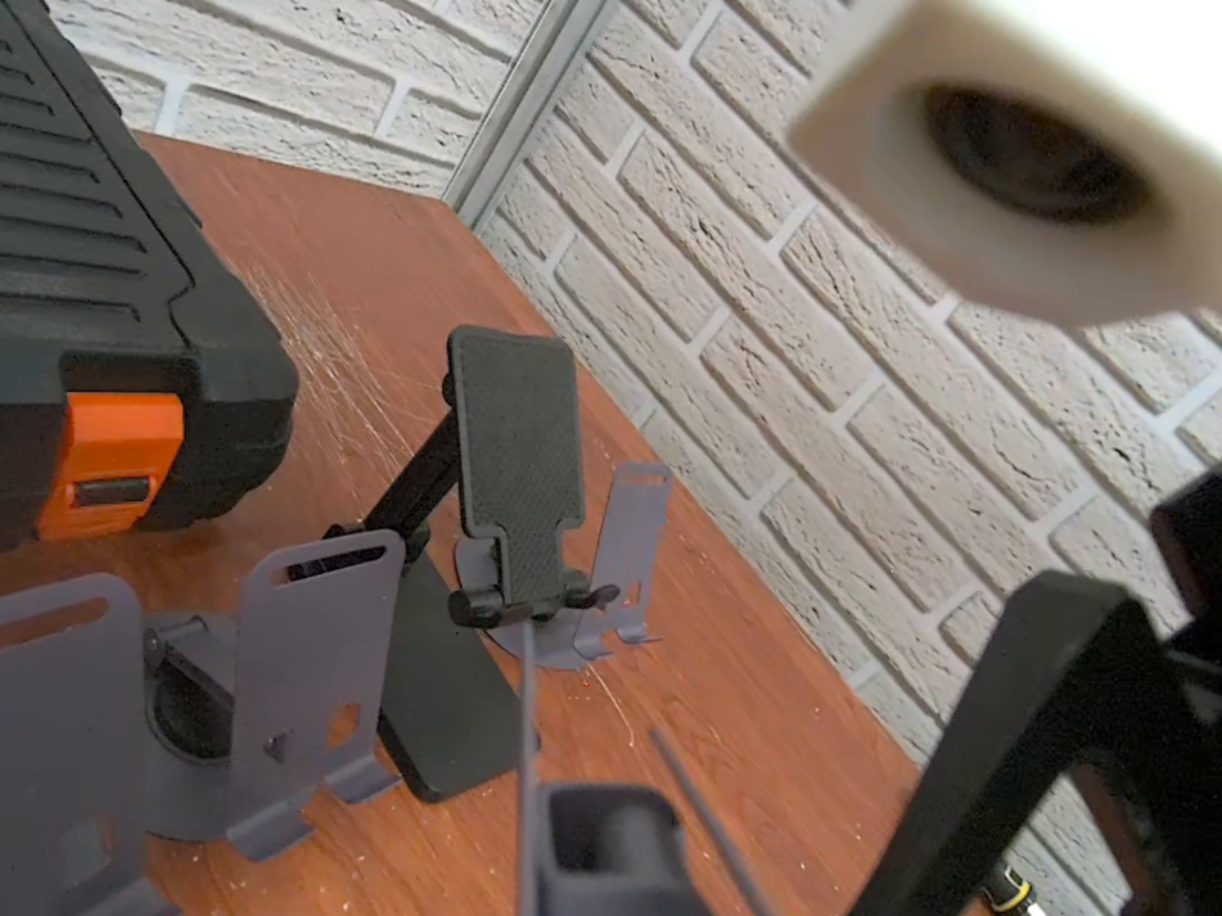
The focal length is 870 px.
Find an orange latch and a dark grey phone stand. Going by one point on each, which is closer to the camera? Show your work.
Orange latch: at (125, 427), depth: about 26.0 cm
Dark grey phone stand: at (4, 854), depth: about 18.2 cm
Compare the depths: 18.2 < 26.0
Closer to the camera: dark grey phone stand
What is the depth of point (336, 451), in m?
0.42
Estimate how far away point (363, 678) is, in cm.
26.8
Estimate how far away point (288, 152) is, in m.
0.62
